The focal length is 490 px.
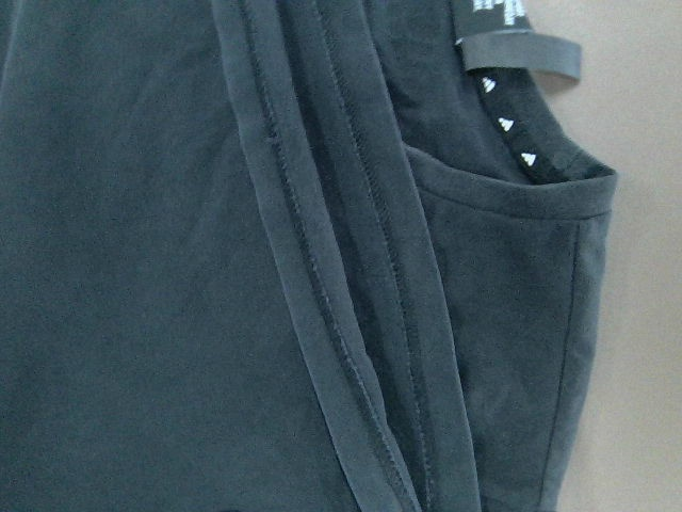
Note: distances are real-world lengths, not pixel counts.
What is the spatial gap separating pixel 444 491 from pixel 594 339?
9.3 cm

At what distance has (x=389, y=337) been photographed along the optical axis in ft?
0.74

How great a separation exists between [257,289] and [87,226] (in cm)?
9.2

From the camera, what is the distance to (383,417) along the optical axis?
0.730ft

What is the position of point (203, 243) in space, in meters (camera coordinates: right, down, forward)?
(-0.068, -0.005, 0.239)

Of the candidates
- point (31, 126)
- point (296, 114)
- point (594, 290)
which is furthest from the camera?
point (31, 126)

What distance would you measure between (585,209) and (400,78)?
101 millimetres

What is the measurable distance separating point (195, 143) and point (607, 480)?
0.24 metres

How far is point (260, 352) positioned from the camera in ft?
0.77

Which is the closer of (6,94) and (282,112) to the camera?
(282,112)

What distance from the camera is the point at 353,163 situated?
0.23 m

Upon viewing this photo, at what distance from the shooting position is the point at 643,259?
0.704 ft

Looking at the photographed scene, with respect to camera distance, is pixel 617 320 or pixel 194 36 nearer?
pixel 617 320

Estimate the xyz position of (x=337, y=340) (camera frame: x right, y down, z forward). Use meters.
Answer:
(-0.002, 0.040, 0.227)

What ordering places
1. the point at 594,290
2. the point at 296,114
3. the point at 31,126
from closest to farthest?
1. the point at 594,290
2. the point at 296,114
3. the point at 31,126

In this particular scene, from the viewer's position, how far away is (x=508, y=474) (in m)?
0.21

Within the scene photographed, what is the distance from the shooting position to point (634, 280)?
0.21 m

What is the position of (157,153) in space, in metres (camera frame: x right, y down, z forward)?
(-0.091, -0.050, 0.243)

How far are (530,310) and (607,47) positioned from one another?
123 mm

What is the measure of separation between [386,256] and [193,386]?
112 mm

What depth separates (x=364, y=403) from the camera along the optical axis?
8.83 inches

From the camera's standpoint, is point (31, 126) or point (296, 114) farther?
point (31, 126)

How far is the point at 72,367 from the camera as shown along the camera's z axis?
0.802ft
